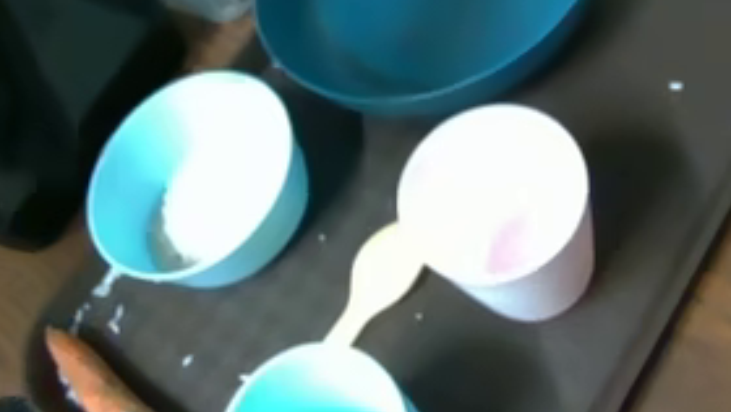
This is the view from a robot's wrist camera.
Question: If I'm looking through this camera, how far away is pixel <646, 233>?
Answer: 38.5 centimeters

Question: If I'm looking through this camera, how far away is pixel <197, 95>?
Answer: 47.6 centimeters

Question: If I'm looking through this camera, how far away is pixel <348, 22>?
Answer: 50.8 centimeters

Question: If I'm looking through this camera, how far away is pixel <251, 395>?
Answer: 33.1 centimeters

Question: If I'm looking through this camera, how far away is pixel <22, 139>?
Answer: 28.4 centimeters

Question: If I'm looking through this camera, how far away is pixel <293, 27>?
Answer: 49.0 centimeters

